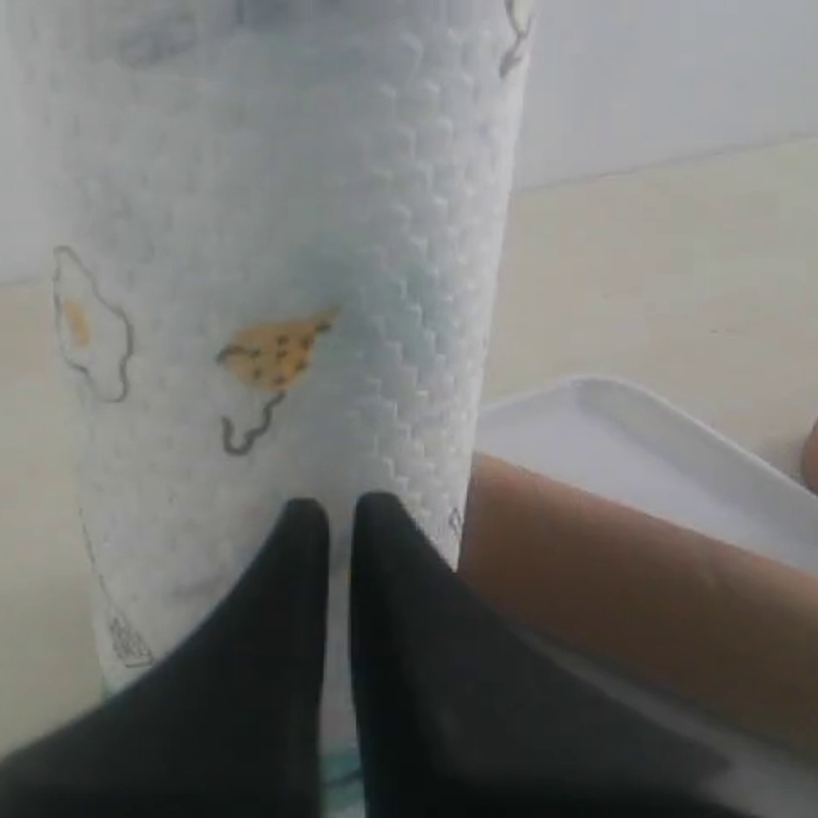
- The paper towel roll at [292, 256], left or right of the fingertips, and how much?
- 0.8 centimetres to the left.
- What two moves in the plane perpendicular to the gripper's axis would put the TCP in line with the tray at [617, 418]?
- 13.2 centimetres to the right, then 9.2 centimetres down.
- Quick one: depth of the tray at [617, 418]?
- 40.6 centimetres.
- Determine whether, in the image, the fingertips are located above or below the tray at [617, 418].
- Below.
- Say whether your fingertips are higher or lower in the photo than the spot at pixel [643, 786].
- Higher.
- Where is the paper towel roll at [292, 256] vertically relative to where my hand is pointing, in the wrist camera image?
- 4.6 centimetres up.
